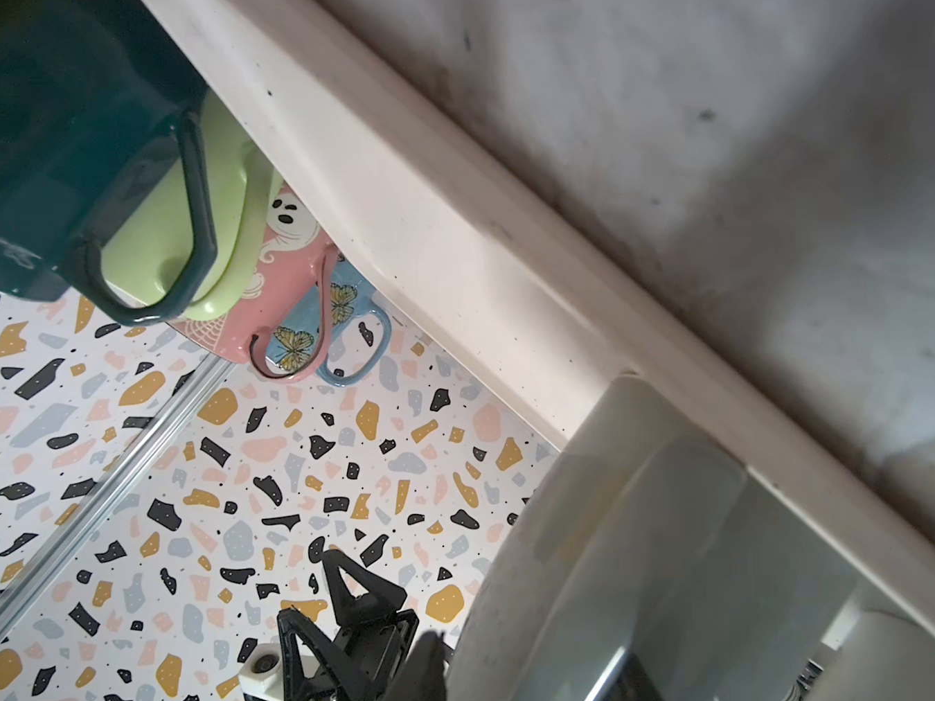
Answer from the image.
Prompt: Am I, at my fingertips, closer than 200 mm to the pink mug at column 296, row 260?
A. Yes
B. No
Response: B

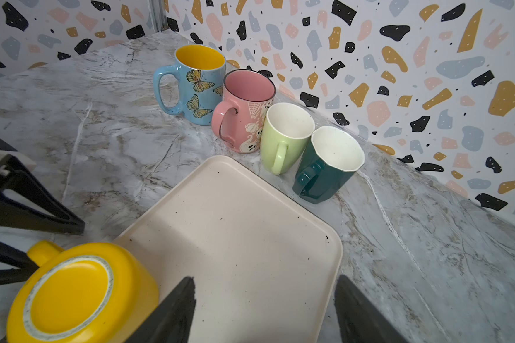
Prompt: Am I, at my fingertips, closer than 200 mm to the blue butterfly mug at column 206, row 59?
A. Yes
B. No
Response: B

